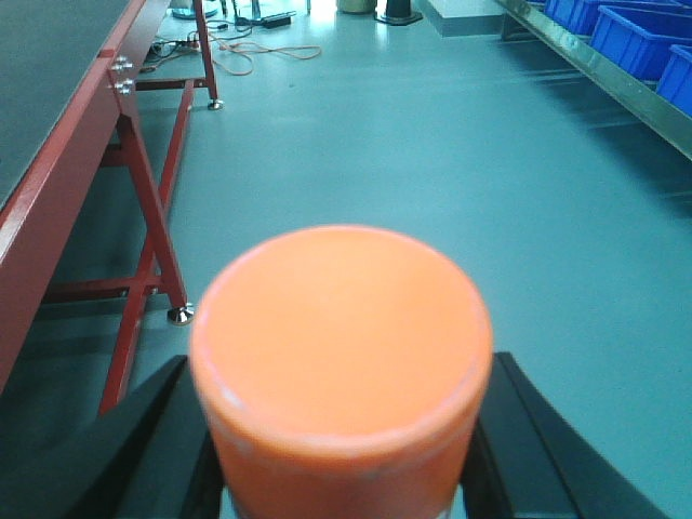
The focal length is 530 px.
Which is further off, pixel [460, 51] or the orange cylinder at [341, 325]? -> pixel [460, 51]
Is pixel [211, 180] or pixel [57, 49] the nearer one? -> pixel [57, 49]
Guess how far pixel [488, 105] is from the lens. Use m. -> 2.74
